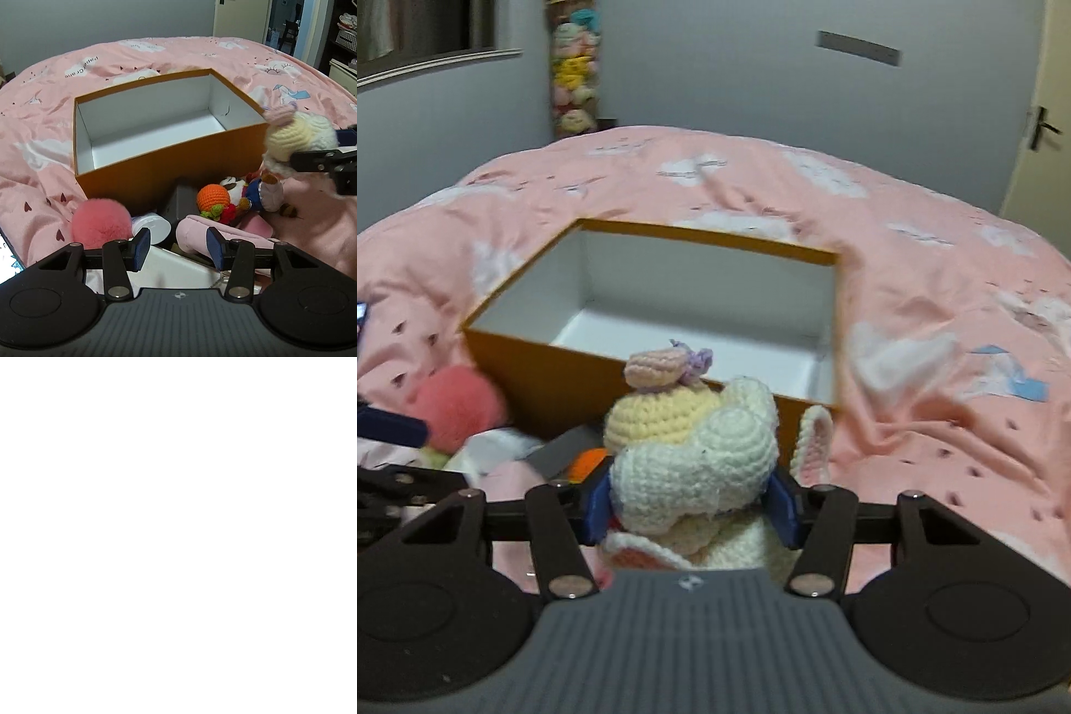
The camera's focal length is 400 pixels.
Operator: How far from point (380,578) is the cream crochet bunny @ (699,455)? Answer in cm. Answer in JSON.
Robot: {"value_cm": 8.5}
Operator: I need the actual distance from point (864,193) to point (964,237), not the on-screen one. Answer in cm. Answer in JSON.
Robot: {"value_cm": 28.2}
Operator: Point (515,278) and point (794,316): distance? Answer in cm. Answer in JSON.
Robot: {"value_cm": 29.4}
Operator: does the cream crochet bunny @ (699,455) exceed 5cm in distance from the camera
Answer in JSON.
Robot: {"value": true}
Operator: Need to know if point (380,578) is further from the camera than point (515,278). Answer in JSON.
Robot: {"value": false}
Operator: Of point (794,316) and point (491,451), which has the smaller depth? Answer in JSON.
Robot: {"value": "point (491,451)"}
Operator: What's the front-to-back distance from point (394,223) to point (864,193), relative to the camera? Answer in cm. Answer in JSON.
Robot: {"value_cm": 56.9}
